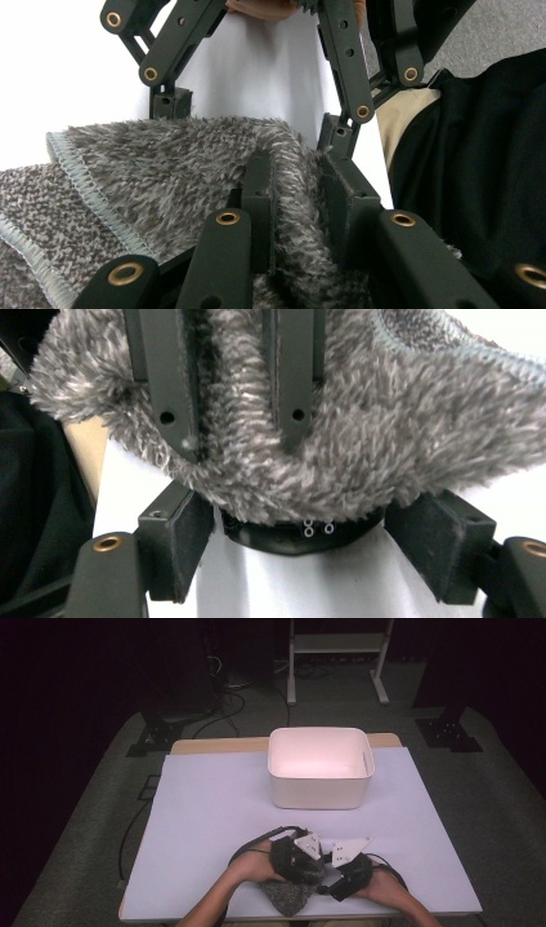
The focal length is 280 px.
Who's farther from the camera here, the cloth seen at <360, 438> or the point at <43, 538>? Answer: point at <43, 538>
What depth would a depth sensor at the camera report for the point at <347, 595>, in centimeters? Answer: 10
Could you estimate how far the point at <374, 419> is from the camera, in centimeters? Answer: 7
Who's farther from the camera here, the point at <327, 373> or the point at <16, 590>? Answer: point at <16, 590>
Could you estimate how far the point at <520, 377> is from the camera, in centimeters? Answer: 6
How far from the point at <520, 377> is the point at <43, 538>, in centimeters? Answer: 24
Is it more than 10 cm from the camera to the point at <356, 430>? (Y/N) Answer: N.
